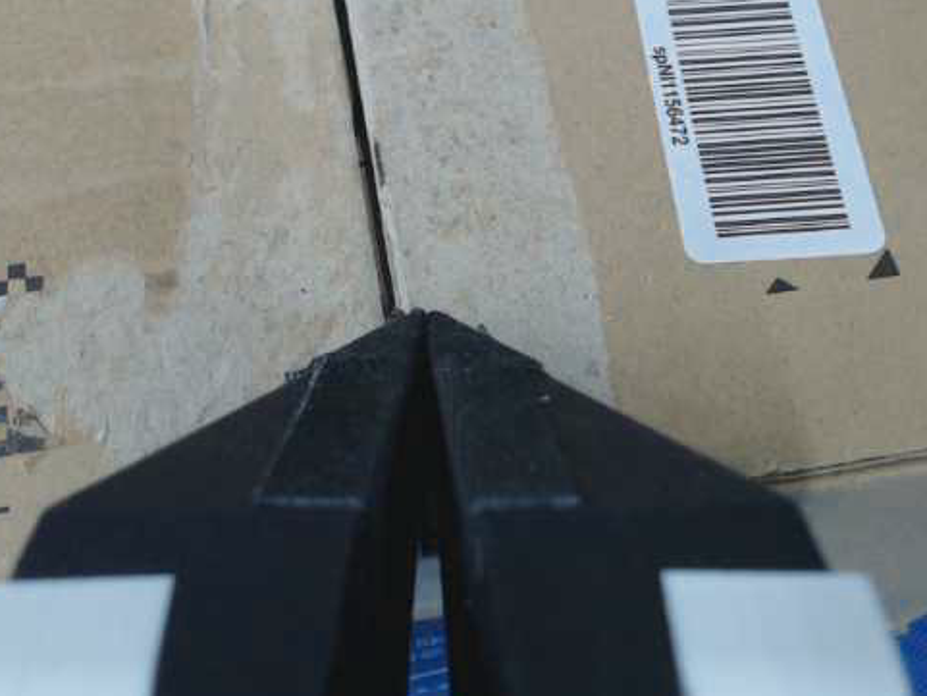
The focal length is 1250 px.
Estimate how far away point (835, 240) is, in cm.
17.3
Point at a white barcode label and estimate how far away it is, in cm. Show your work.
Location: (769, 176)
Edges: (660, 121), (841, 84)
Size in pixels = sqrt((841 - 660)**2 + (121 - 84)**2) = 185 px
Physical size ~ 2.8 cm
Distance from the camera = focal length * physical size / size in pixels = 1250 * 2.8 / 185 = 18.9 cm
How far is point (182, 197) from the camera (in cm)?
18.1
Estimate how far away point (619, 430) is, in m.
0.116
